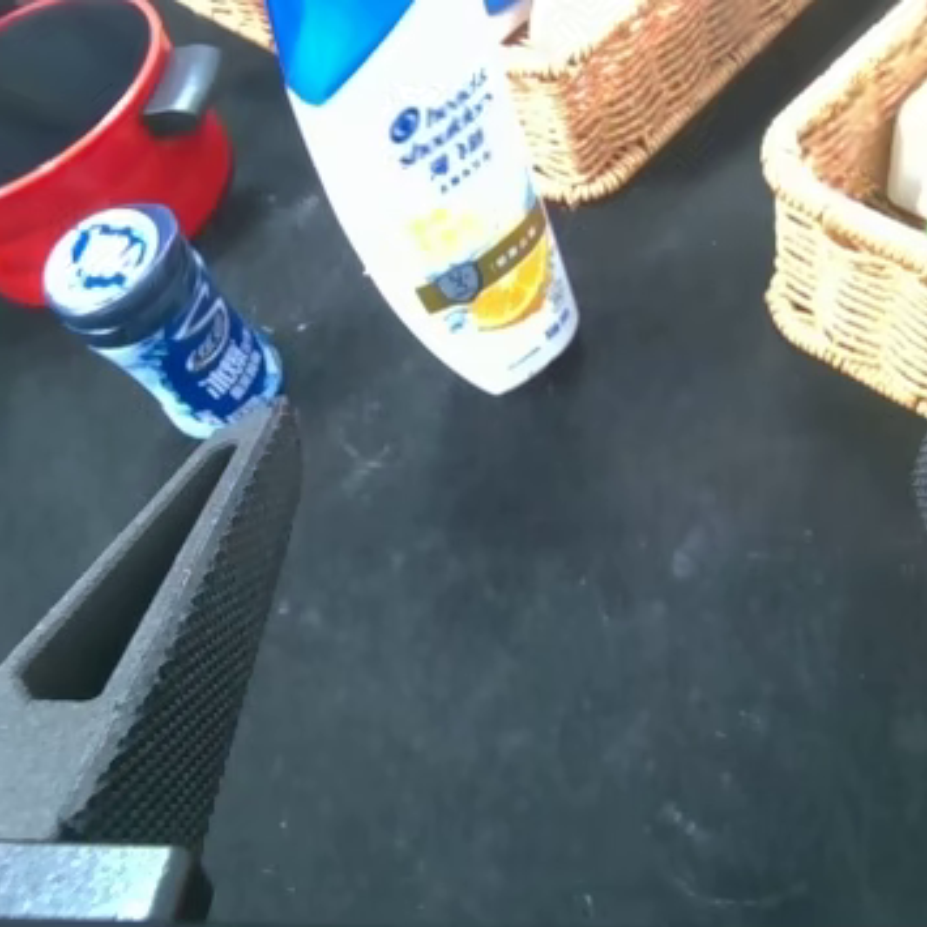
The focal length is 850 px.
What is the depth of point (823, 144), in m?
0.259
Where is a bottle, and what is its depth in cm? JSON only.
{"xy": [390, 74], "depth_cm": 20.6}
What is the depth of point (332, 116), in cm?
21.0
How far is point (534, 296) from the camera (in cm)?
28.3
